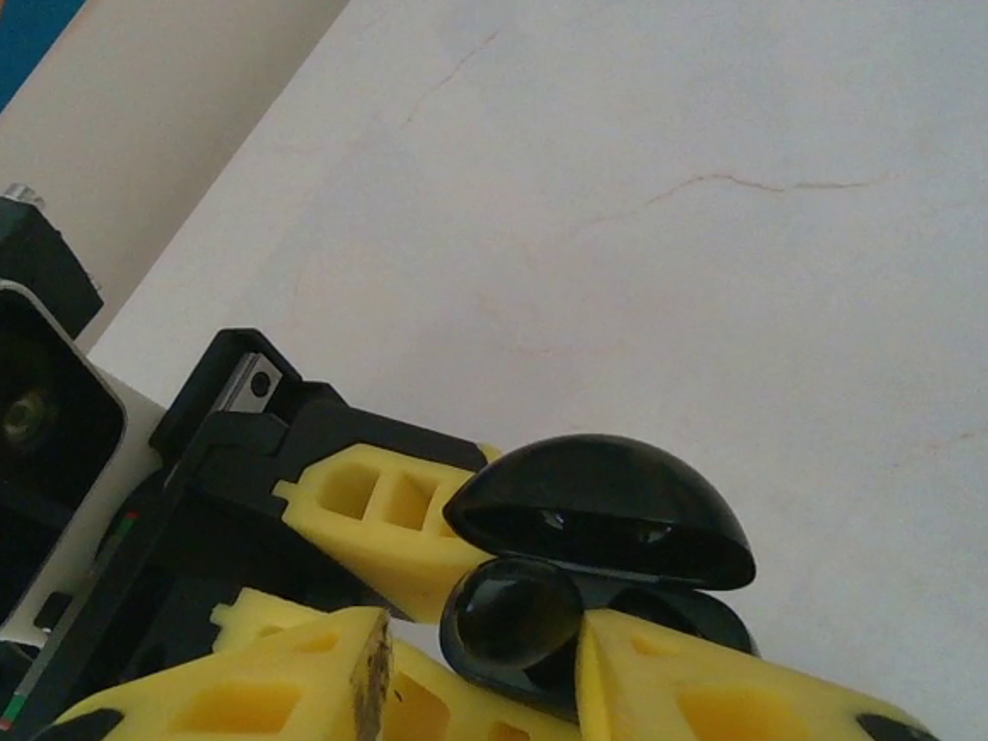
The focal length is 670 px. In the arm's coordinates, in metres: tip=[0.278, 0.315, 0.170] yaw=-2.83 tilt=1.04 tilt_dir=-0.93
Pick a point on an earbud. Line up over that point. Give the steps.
Earbud: pixel (514, 615)
Going straight down, the gripper lands at: (494, 644)
Error right in the picture ≈ 0.004 m
Error up in the picture ≈ 0.004 m
Picture right, in the arm's axes = (cos(yaw), sin(yaw)) = (cos(-2.83), sin(-2.83)) = (-0.952, -0.307)
Picture up, in the arm's axes = (-sin(yaw), cos(yaw)) = (0.307, -0.952)
Move = error right × picture right + error up × picture up = 0.004 × (-0.952, -0.307) + 0.004 × (0.307, -0.952) = (-0.003, -0.005) m
New position = tip + move = (0.278, 0.315) + (-0.003, -0.005) = (0.275, 0.310) m
Distance to move = √((-0.003)² + (-0.005)²) = 0.006 m
Lined up before moving (within 0.02 m)? 0.006 < 0.02, so yes
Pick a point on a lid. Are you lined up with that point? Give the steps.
Lid: pixel (603, 501)
Going straight down, the gripper lands at: (494, 644)
Error right in the picture ≈ 0.020 m
Error up in the picture ≈ 0.017 m
Picture right, in the arm's axes = (cos(yaw), sin(yaw)) = (cos(-2.83), sin(-2.83)) = (-0.952, -0.307)
Picture up, in the arm's axes = (-sin(yaw), cos(yaw)) = (0.307, -0.952)
Move = error right × picture right + error up × picture up = 0.020 × (-0.952, -0.307) + 0.017 × (0.307, -0.952) = (-0.014, -0.022) m
New position = tip + move = (0.278, 0.315) + (-0.014, -0.022) = (0.264, 0.293) m
Distance to move = √((-0.014)² + (-0.022)²) = 0.026 m
Lined up (within 0.02 m)? 0.026 ≥ 0.02, so no
